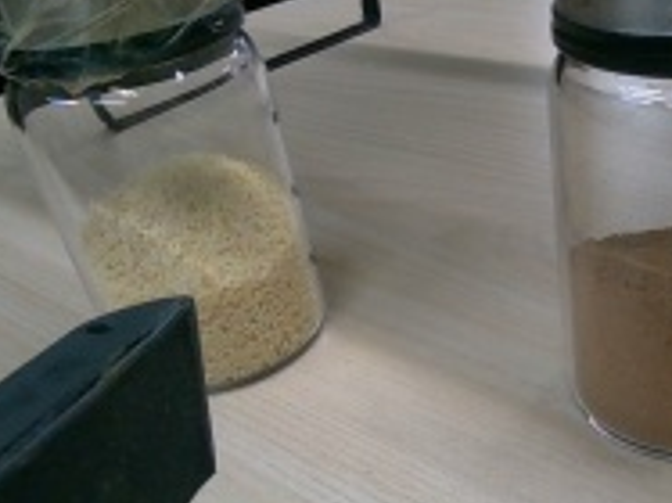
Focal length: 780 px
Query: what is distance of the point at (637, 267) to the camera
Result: 5.6 in
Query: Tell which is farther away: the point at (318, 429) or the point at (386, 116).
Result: the point at (386, 116)
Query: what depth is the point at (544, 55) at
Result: 16.2 in
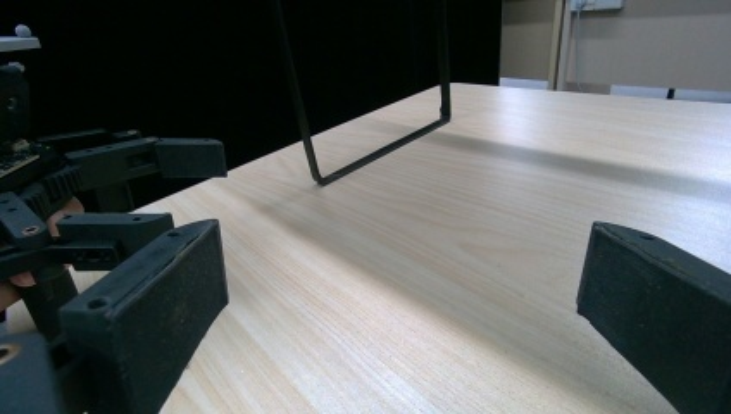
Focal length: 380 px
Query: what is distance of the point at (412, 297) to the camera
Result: 8.4 in
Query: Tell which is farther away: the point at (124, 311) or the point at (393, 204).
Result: the point at (393, 204)
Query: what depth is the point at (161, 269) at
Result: 2.7 in
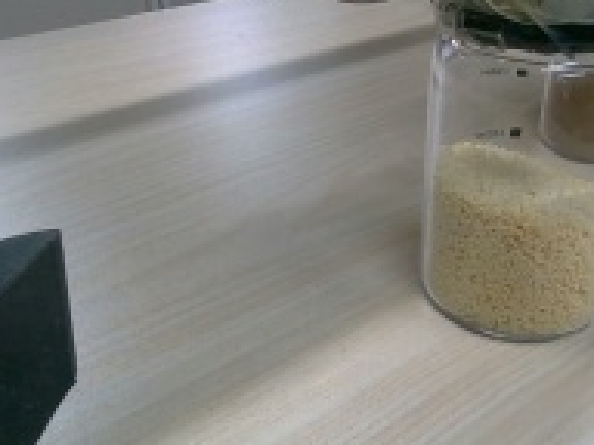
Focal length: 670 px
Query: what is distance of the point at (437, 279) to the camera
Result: 8.0 in
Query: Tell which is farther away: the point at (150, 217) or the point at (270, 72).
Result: the point at (270, 72)
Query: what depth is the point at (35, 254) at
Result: 2.9 in
